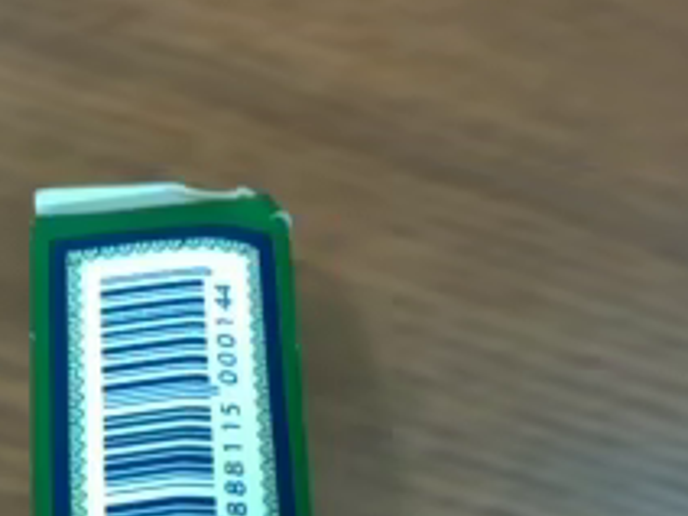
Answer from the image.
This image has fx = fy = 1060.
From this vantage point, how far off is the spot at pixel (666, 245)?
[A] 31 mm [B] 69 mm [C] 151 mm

[C] 151 mm

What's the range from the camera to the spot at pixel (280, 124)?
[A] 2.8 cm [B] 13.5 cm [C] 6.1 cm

[B] 13.5 cm

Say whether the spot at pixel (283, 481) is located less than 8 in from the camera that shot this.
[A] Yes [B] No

[A] Yes

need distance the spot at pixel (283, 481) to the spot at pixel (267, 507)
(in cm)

0.3 cm

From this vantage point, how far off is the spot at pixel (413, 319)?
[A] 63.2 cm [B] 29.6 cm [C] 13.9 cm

[C] 13.9 cm

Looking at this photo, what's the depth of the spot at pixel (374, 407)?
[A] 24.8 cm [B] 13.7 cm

[B] 13.7 cm

